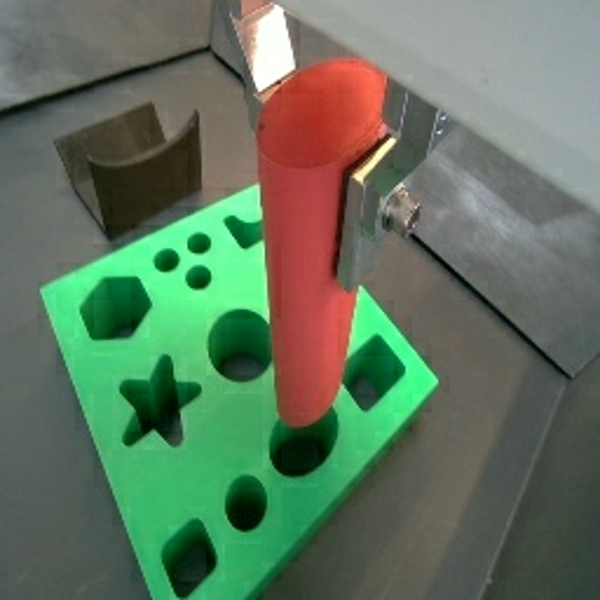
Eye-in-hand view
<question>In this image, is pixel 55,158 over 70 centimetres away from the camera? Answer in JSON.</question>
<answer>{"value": false}</answer>
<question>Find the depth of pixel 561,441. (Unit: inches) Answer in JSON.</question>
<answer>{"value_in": 12.7}</answer>
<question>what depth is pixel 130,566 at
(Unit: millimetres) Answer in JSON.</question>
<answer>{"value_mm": 248}</answer>
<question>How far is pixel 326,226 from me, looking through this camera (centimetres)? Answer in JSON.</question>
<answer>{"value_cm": 13.2}</answer>
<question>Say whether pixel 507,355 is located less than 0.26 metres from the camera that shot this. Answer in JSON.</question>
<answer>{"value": false}</answer>
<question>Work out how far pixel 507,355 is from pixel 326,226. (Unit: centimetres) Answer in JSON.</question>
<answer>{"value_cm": 33.8}</answer>
